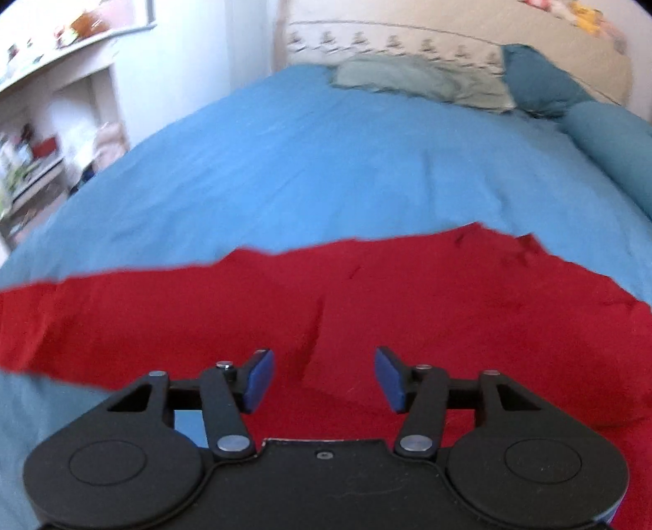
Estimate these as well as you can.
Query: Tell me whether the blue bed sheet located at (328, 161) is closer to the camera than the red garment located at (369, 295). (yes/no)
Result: no
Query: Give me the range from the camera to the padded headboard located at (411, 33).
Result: About 106.2 cm from the camera.
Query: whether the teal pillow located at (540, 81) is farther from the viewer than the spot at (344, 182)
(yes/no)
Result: yes
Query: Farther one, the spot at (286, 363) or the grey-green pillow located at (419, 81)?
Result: The grey-green pillow located at (419, 81).
